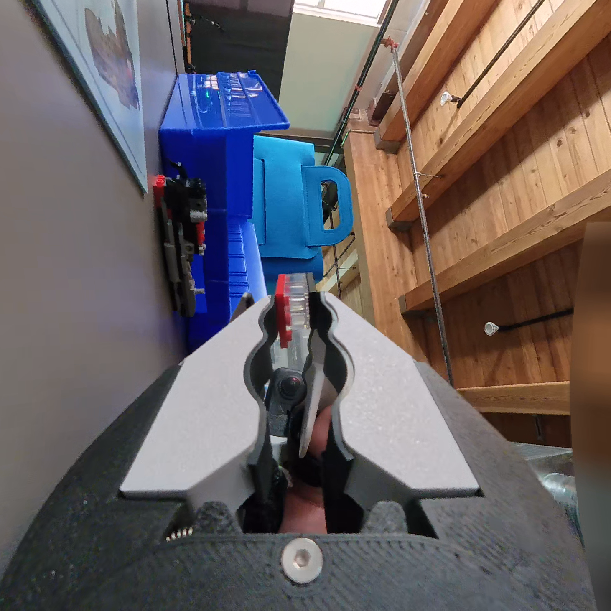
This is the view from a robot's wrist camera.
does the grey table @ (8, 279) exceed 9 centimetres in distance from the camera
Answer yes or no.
No

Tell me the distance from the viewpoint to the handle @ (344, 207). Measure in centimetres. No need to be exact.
73 centimetres

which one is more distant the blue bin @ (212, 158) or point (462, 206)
Point (462, 206)

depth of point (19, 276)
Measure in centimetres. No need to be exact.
7 centimetres

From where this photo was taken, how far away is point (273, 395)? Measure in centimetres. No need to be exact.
27 centimetres

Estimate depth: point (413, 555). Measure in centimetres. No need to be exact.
5 centimetres

